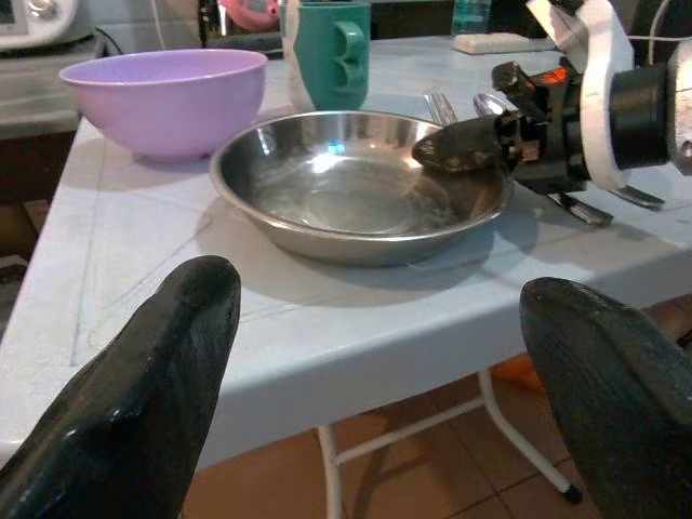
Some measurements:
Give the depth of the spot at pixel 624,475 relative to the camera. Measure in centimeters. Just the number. 6.5
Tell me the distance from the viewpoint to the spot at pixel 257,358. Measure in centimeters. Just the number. 16.0
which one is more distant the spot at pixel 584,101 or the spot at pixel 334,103 spot at pixel 334,103
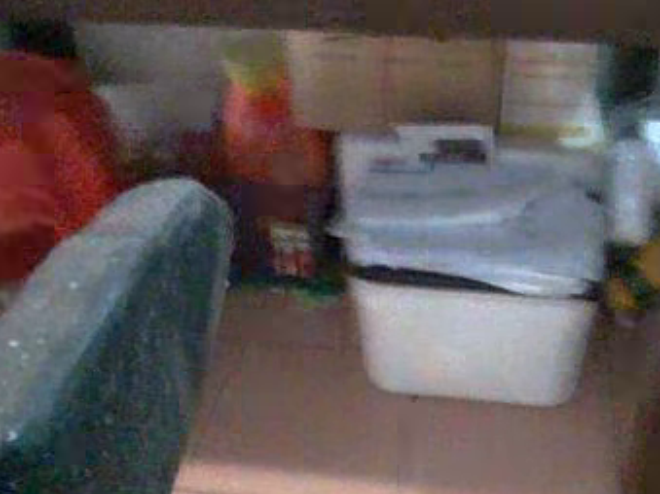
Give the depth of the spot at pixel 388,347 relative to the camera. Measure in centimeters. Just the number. 105.9
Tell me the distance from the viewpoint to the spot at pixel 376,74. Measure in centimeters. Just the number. 108.5
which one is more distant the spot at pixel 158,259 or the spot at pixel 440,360 spot at pixel 440,360
